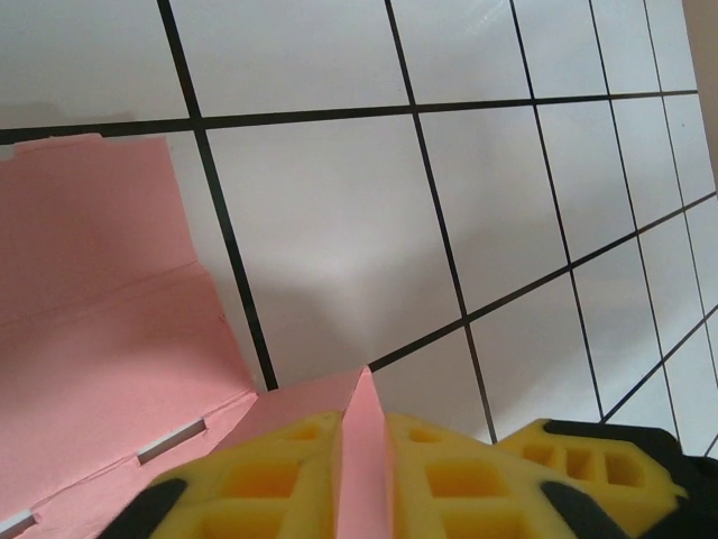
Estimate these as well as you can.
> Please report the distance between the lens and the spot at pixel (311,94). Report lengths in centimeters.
16.9 centimeters
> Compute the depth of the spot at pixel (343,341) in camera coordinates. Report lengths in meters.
0.169 meters
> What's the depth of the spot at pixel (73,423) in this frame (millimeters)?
118 millimeters
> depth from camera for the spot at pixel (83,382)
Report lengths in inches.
4.7 inches
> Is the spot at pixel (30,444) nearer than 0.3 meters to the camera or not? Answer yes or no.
yes
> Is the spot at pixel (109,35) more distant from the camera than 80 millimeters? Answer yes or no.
yes
